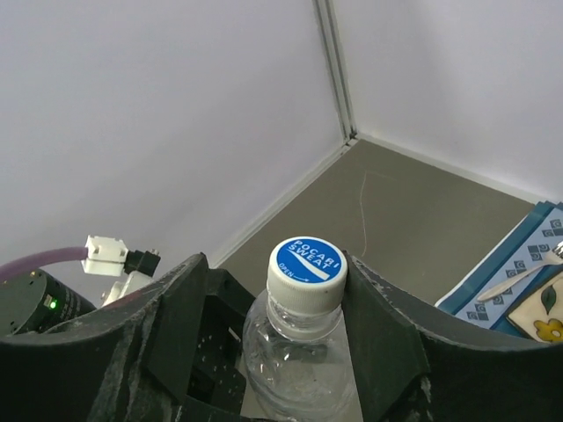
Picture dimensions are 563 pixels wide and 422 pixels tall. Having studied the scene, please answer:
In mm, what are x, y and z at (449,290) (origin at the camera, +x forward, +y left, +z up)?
(577, -282, -129)

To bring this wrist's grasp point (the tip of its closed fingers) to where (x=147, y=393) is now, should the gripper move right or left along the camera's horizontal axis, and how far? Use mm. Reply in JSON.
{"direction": "left", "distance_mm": 28}

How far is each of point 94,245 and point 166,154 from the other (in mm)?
516

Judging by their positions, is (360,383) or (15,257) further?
(15,257)

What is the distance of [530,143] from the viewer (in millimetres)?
599

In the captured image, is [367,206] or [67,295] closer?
[67,295]

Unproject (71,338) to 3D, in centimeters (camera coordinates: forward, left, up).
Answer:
(6.1, 3.7, -2.2)

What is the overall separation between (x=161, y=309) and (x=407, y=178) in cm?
75.1

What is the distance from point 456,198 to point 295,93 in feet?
1.364

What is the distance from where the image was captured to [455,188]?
71.0 cm

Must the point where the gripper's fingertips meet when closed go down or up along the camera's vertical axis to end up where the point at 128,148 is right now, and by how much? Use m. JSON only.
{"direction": "up", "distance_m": 0.137}

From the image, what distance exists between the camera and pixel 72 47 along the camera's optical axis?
496 millimetres

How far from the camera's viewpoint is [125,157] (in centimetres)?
61.1

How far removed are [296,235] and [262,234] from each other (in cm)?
8.1

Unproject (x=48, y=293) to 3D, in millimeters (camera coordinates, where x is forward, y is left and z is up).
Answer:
(206, 140, -48)

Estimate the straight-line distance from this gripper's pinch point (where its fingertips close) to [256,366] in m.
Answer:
0.052

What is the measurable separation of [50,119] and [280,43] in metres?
0.448

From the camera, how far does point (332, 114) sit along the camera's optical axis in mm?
897

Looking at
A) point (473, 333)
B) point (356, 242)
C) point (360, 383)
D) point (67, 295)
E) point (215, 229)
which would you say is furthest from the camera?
point (215, 229)

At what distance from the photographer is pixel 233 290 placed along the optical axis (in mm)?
233

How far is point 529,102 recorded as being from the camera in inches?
21.95

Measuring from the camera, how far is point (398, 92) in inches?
29.48

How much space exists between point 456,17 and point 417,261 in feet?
1.370

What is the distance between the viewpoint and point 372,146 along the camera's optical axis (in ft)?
2.864

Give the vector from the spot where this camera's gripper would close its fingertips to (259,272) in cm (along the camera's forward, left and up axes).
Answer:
(57.4, 4.3, -10.2)

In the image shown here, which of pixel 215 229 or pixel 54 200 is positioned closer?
pixel 54 200

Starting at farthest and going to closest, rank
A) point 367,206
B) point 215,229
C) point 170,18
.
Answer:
point 215,229
point 367,206
point 170,18
